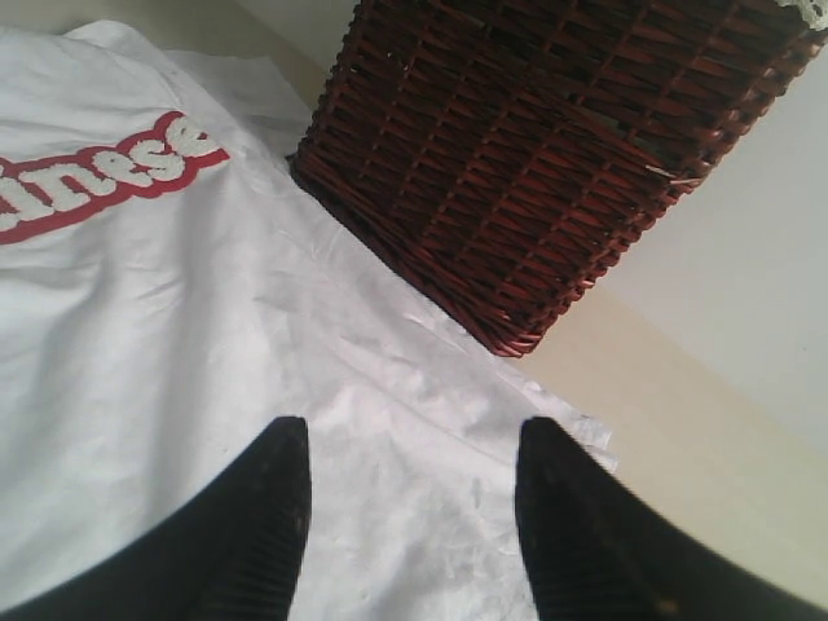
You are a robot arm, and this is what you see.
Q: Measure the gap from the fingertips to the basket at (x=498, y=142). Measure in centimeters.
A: Around 37.1 cm.
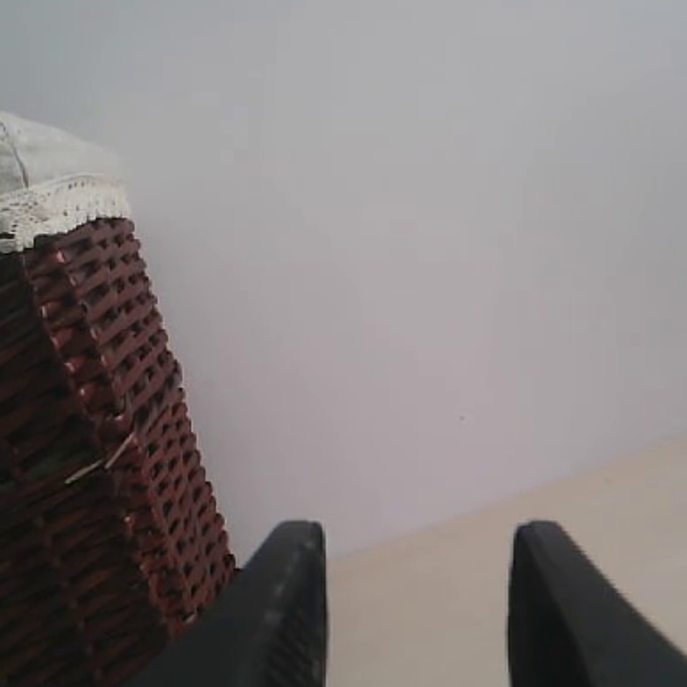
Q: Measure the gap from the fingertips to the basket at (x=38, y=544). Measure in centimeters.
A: Around 37.0 cm.
